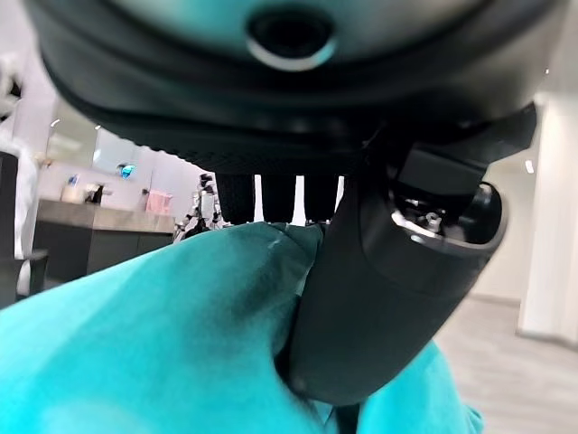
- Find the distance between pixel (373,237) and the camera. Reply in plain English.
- From the viewpoint of this photo, pixel (373,237) is 2.5 inches away.
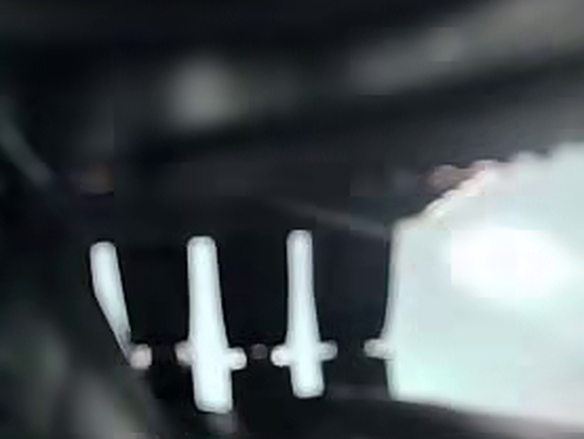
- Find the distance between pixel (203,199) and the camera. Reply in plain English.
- From the viewpoint of this photo, pixel (203,199) is 2.8 inches away.
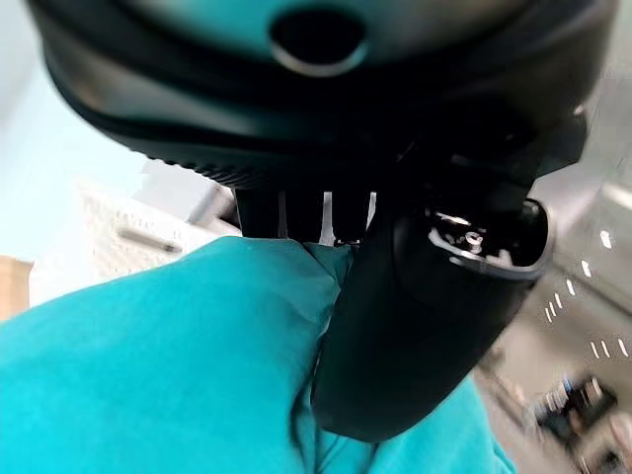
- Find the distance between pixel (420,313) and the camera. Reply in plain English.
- From the viewpoint of this photo, pixel (420,313) is 2.5 inches away.
